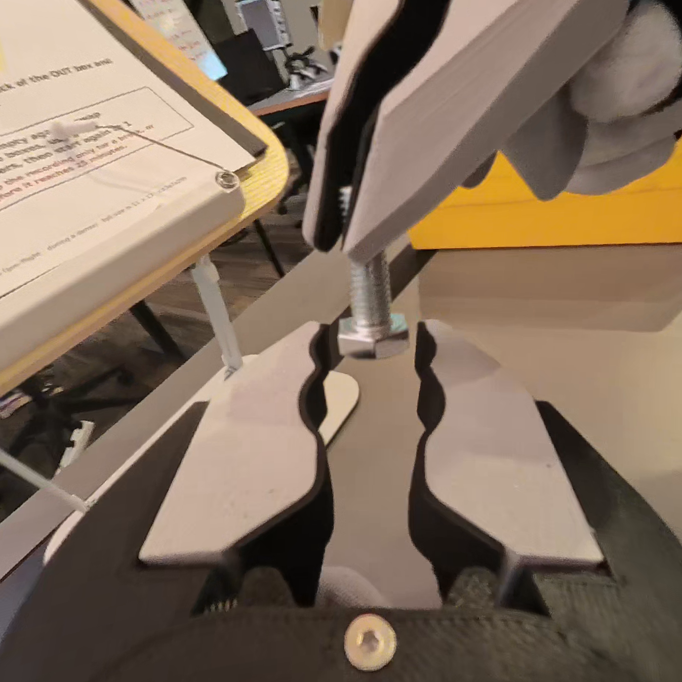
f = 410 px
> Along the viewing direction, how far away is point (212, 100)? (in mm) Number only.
290
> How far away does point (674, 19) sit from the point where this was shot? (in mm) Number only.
76
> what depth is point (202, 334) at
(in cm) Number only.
211.4
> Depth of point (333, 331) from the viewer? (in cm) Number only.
41.2
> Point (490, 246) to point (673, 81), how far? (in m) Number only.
0.363
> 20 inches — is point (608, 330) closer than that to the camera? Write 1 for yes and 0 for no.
1
